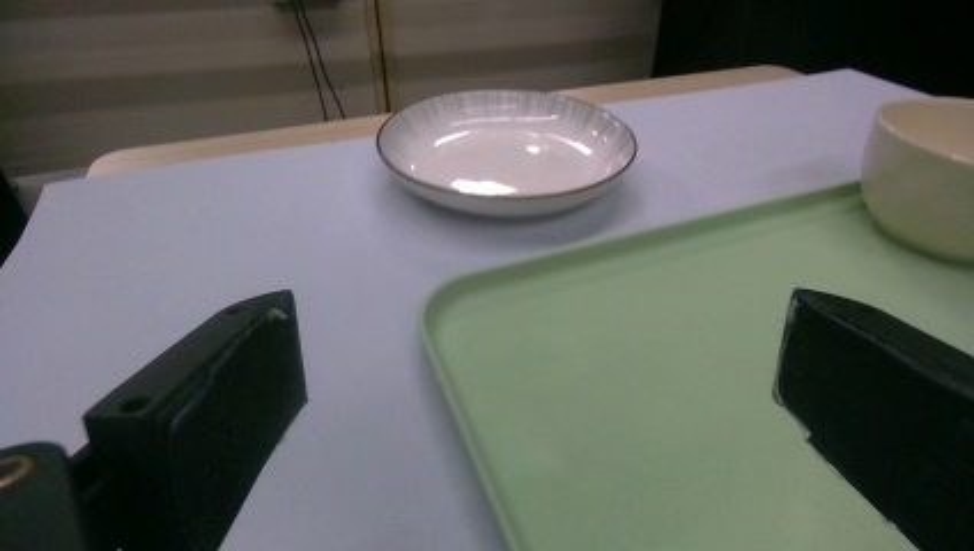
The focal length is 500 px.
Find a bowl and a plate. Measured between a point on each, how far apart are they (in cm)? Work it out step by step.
Bowl: at (924, 173), depth ≈ 26.9 cm
Plate: at (506, 143), depth ≈ 40.1 cm
Offset in the image plane ≈ 22.8 cm
Depth offset = 40.1 - 26.9 = 13.2 cm
Total distance = √(offset in the image plane² + depth offset²) = √(22.8² + 13.2²) = 26.3 cm
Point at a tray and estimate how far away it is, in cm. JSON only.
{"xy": [644, 368], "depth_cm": 22.8}
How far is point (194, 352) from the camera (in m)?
0.068
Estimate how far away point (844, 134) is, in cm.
44.2
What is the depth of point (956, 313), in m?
0.262
